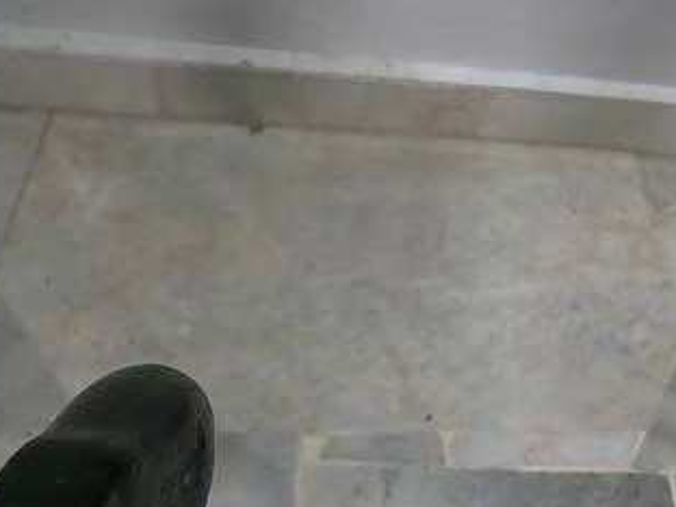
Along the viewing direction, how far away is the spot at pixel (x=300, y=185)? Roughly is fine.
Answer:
82cm
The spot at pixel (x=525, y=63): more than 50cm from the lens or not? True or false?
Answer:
true
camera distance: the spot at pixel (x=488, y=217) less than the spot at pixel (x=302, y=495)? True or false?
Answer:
false
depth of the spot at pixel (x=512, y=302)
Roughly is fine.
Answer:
79cm
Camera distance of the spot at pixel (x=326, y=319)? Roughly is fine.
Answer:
77cm
